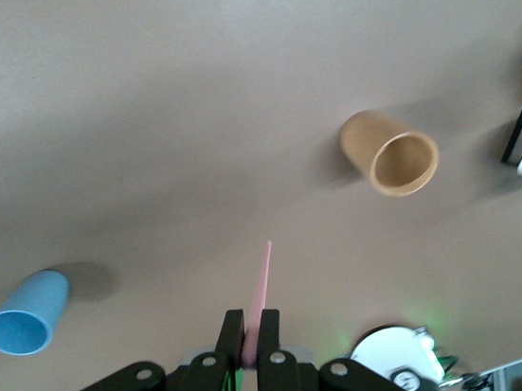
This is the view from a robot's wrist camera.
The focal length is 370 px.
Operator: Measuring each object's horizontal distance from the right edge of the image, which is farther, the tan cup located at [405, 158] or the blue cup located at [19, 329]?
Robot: the blue cup
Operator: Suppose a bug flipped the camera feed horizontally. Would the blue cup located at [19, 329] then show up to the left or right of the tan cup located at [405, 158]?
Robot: right
